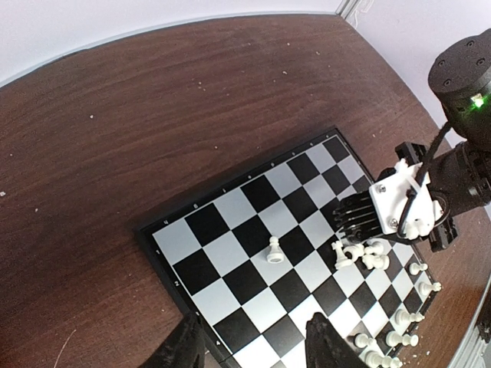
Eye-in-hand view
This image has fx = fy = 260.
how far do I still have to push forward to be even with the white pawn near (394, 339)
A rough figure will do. 8cm
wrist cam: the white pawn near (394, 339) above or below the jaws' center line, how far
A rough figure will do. 16cm down
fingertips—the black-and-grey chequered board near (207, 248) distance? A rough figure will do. 14cm
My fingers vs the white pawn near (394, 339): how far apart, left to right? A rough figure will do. 16cm to the right
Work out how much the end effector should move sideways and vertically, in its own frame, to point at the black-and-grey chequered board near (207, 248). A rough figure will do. 4cm to the left; 5cm down
